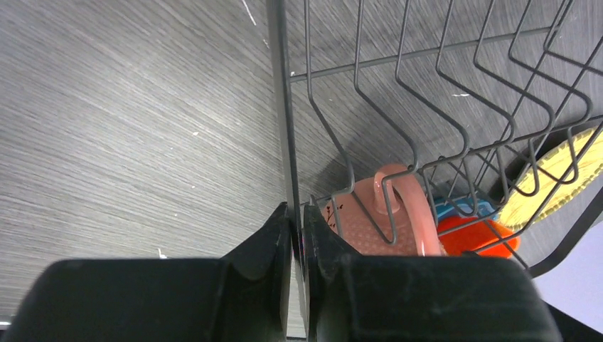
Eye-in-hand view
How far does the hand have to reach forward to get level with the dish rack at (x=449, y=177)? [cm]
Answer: about 12.8 centimeters
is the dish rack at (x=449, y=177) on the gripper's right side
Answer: yes
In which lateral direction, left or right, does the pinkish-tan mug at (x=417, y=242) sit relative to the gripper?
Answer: right
